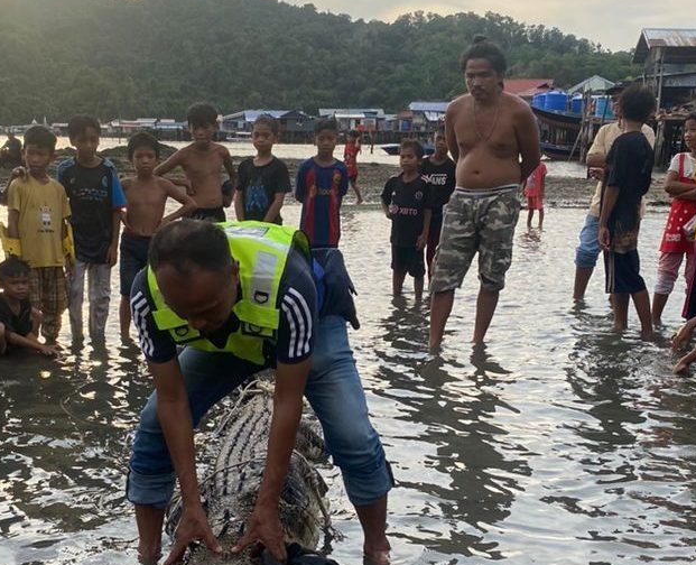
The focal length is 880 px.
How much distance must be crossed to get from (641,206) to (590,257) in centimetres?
135

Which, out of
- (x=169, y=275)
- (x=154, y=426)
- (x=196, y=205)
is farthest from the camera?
(x=196, y=205)

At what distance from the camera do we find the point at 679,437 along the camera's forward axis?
17.0 feet

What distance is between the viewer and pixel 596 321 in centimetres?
841

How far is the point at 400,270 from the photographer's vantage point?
955cm

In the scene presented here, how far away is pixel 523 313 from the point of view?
882cm

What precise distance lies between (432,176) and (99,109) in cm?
6691

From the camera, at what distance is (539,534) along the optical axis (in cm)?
392

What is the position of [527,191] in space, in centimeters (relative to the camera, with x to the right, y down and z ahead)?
(344, -175, 1743)

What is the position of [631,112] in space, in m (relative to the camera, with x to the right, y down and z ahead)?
(2.36, -1.41, 7.65)

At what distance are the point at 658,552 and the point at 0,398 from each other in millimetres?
4063

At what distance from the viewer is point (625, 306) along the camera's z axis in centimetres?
802

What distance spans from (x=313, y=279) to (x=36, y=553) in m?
1.68

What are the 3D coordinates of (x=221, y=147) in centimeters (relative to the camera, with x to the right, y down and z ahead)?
(-111, -118, 768)

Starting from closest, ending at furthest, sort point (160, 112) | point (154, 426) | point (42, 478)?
1. point (154, 426)
2. point (42, 478)
3. point (160, 112)

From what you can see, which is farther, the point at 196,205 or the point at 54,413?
the point at 196,205

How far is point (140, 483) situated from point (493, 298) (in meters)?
4.08

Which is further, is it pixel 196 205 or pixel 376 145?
pixel 376 145

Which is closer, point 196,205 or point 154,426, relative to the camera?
point 154,426

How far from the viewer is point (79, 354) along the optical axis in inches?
269

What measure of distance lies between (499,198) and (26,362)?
3.75 metres

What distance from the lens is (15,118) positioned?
212 ft

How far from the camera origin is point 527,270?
11794 millimetres
